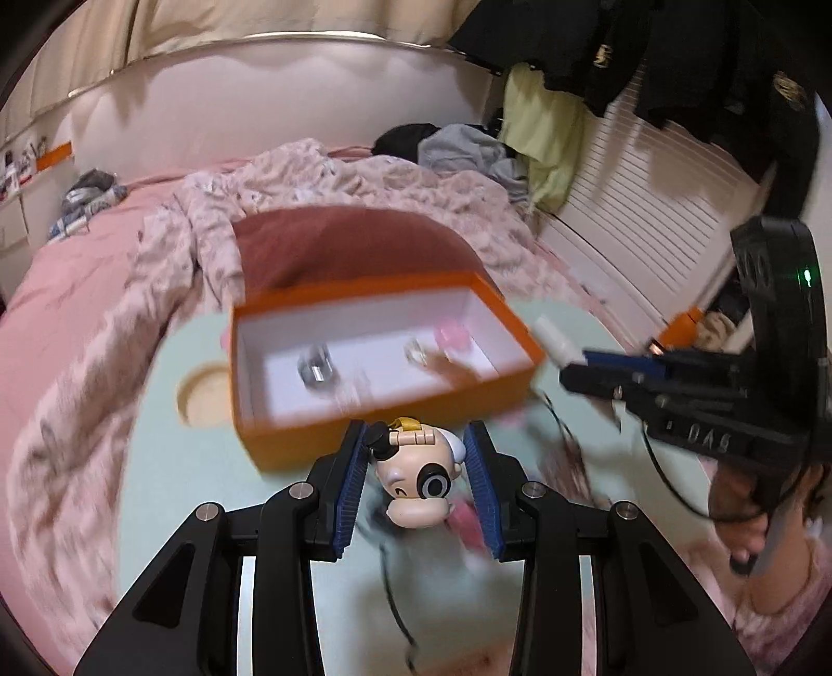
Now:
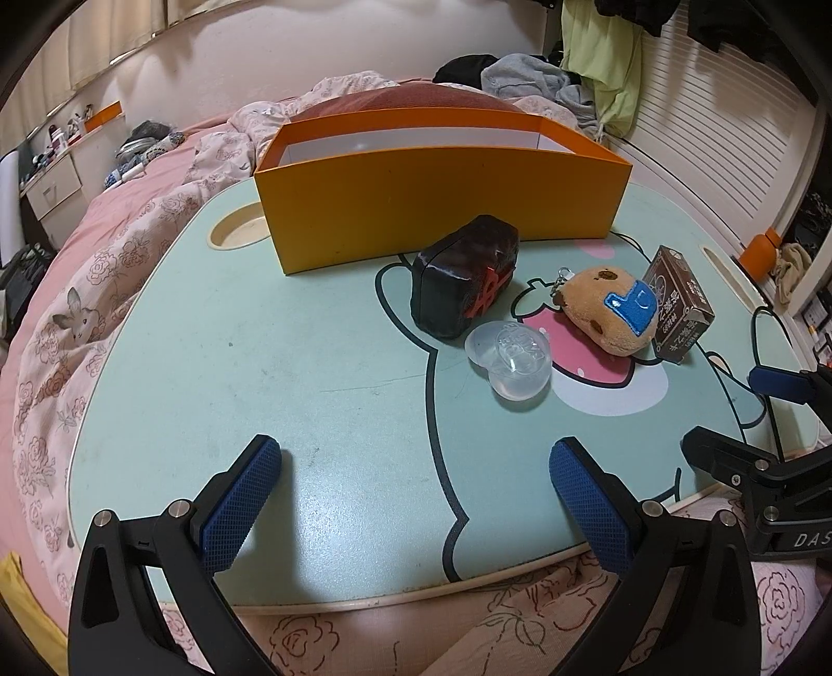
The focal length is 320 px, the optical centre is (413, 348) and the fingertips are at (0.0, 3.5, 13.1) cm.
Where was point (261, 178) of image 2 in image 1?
[238, 419]
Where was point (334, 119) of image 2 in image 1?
[282, 293]
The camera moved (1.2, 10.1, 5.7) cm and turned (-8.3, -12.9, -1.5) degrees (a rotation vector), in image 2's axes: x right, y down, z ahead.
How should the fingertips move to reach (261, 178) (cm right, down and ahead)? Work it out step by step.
Same point in image 1: (238, 419)
Lens distortion: too large to triangulate
Estimated depth: about 12.6 cm
Right of the camera: about -7.3 cm
Down from the camera: about -8.2 cm
From the fingertips = (right, down, depth) - fingertips = (-7.3, -8.2, 12.6) - (0.0, 3.5, 13.1) = (-7.3, -11.7, -0.5) cm
Between the fingers? no
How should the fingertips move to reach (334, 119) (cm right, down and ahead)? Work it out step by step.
Same point in image 1: (282, 293)
Lens distortion: too large to triangulate
Estimated depth: about 20.4 cm
Right of the camera: about -6.4 cm
Down from the camera: about -18.5 cm
From the fingertips = (right, down, depth) - fingertips = (-6.4, -18.5, 20.4) - (0.0, 3.5, 13.1) = (-6.4, -22.0, 7.3) cm
Between the fingers? no
